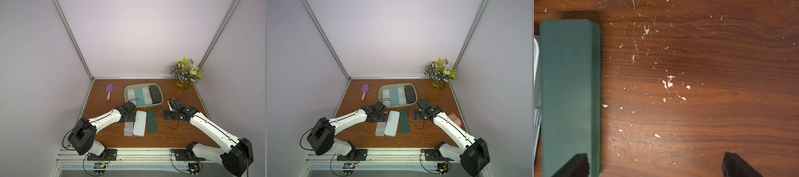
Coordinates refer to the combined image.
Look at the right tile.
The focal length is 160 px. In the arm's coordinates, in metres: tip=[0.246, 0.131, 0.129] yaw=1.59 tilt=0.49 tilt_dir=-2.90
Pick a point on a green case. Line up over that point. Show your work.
Green case: pixel (567, 91)
Spot straight below the gripper: (658, 116)
Offset right in the picture: about -0.111 m
Offset up in the picture: about 0.031 m
Picture right, in the arm's axes = (cos(yaw), sin(yaw)) = (cos(1.59), sin(1.59)) = (-0.019, 1.000)
Picture up, in the arm's axes = (-sin(yaw), cos(yaw)) = (-1.000, -0.019)
Move = offset right * picture right + offset up * picture up = -0.111 * (-0.019, 1.000) + 0.031 * (-1.000, -0.019) = (-0.029, -0.112) m
New position = tip + move = (0.246, 0.131) + (-0.029, -0.112) = (0.217, 0.019) m
Length of the move = sqrt((-0.029)^2 + (-0.112)^2) = 0.116 m
Lined up already (within 0.02 m)? 0.116 >= 0.02, so no
